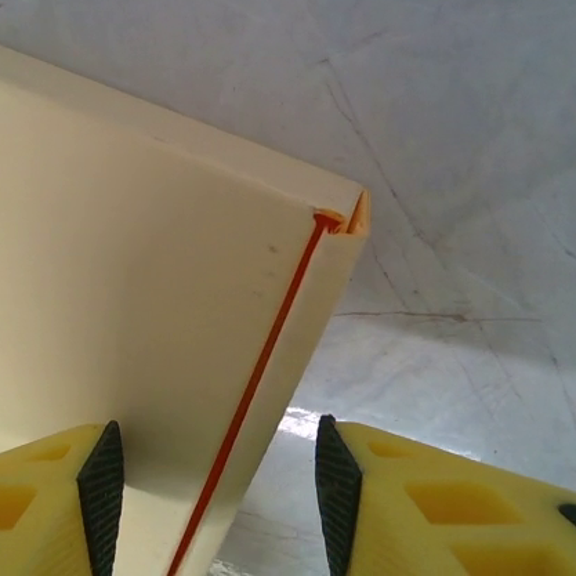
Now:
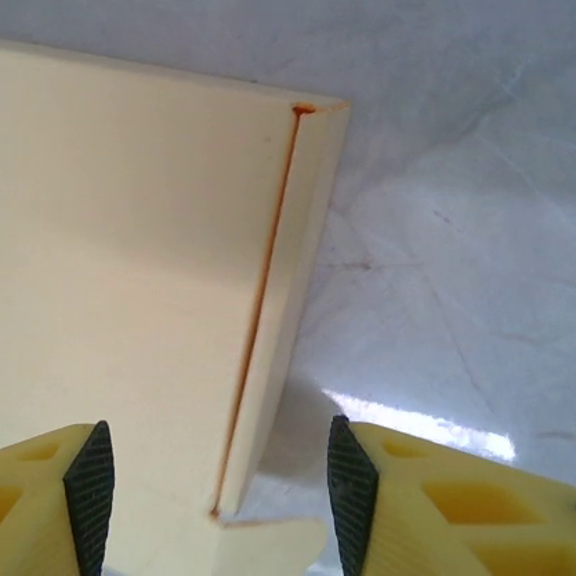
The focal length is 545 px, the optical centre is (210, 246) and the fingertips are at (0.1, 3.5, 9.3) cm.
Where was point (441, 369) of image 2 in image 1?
[553, 457]
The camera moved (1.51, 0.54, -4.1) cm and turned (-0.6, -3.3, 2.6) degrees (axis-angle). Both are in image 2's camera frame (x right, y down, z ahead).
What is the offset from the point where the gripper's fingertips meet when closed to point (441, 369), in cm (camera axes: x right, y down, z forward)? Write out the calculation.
In image 1: (553, 457)
Lens distortion: small
Without the rotation = (553, 457) rotated by (0.6, 3.3, -2.6) degrees = (607, 442)
Parallax in x = 607 - 441 = 166 px
Pixels from centre = 607 - 210 = 397 px
Depth = (focal length * move right - pixels from centre * move ahead) / parallax = (545 * 1.51 - 397 * (-4.1)) / 166 = (822.95 - (-1627.7)) / 166 = 2450.65 / 166 = 14.8 cm
Right of the camera = (x - centre x) * depth / focal length = (441 - 210) * 14.8 / 545 = 6.3 cm
Down from the camera = (y - centre y) * depth / focal length = (369 - 246) * 14.8 / 545 = 3.3 cm
Offset = (right, down, depth) - fingertips = (6.3, 3.3, 14.8) - (0.1, 3.5, 9.3) = (6.2, -0.2, 5.5) cm
Between the fingers? no
